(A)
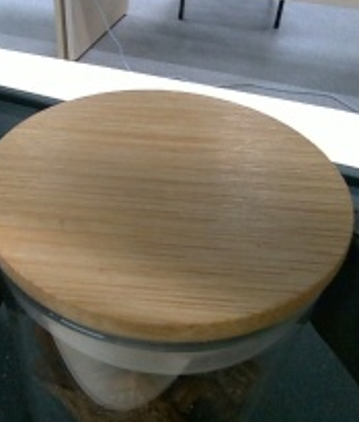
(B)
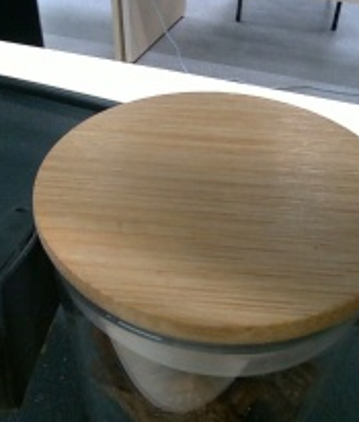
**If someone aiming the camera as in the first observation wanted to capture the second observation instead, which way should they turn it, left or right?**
Left.

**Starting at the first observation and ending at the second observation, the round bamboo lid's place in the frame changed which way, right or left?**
Right.

